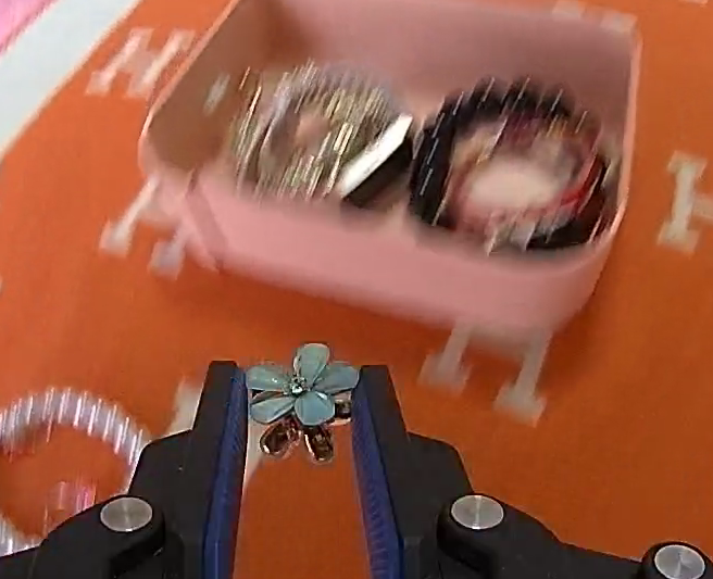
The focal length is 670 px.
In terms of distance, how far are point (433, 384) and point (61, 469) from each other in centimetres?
13.8

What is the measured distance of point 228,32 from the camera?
275 mm

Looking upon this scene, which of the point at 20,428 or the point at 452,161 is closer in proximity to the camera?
the point at 20,428

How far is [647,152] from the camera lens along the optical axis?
0.878ft

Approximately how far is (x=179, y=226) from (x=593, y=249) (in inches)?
6.63

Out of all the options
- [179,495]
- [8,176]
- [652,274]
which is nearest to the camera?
[179,495]

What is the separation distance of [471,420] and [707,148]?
164mm

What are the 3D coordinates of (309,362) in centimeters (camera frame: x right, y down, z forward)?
(-0.9, 1.4, 12.6)

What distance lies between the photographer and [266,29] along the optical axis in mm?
301

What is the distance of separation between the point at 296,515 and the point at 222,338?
0.241ft

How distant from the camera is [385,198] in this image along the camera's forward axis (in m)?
0.267

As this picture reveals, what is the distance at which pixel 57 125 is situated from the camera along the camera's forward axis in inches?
12.64

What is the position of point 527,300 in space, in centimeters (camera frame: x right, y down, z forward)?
(5.6, 0.4, 21.4)

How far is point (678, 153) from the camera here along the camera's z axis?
26.5 centimetres

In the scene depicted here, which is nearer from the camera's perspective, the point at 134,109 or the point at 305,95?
the point at 305,95

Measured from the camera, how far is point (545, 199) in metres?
0.257

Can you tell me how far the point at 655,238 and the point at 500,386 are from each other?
8.9 centimetres

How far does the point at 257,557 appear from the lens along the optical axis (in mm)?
203

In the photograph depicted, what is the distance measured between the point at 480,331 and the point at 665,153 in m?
0.120

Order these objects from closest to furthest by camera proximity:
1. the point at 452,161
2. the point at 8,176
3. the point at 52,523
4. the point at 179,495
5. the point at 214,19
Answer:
the point at 179,495, the point at 52,523, the point at 452,161, the point at 8,176, the point at 214,19

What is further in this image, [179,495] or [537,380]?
[537,380]

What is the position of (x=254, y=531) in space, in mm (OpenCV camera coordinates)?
(-32, 80, 208)

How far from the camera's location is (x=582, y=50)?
258 mm
